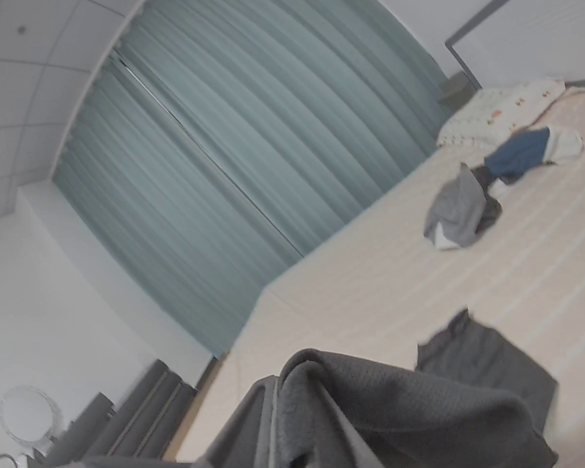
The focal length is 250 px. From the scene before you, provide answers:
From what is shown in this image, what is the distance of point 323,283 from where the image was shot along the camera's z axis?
1.10m

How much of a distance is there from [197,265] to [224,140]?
113.5 centimetres

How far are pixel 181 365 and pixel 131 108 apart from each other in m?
2.55

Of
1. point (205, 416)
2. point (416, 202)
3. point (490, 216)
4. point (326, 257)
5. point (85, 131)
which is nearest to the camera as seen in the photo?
point (490, 216)

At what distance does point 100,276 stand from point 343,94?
275.0 cm

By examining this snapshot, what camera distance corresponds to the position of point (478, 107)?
3.331 ft

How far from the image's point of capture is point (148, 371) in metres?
1.96

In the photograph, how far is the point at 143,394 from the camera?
5.796ft

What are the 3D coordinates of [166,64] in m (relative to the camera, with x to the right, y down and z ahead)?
(-1.001, -1.390, 1.674)

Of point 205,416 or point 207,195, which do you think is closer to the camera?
point 205,416

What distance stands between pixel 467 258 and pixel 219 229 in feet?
6.07

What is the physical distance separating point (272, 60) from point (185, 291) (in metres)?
2.18

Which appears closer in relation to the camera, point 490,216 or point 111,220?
point 490,216

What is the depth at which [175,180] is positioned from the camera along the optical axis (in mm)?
1982

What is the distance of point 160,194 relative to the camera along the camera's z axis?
2047mm

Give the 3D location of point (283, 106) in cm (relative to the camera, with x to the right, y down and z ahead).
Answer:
(-5.9, -90.6, 168.8)

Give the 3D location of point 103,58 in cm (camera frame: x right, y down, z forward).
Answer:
(-169.5, -163.6, 165.5)

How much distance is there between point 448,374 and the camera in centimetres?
35.3

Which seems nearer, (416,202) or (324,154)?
(416,202)

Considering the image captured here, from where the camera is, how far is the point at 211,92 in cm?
171.5

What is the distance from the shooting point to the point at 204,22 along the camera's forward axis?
153.6 cm

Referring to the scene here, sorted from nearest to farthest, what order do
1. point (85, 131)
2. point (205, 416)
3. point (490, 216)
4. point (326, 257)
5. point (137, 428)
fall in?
point (490, 216), point (205, 416), point (326, 257), point (137, 428), point (85, 131)

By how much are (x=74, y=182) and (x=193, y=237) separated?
163.2cm
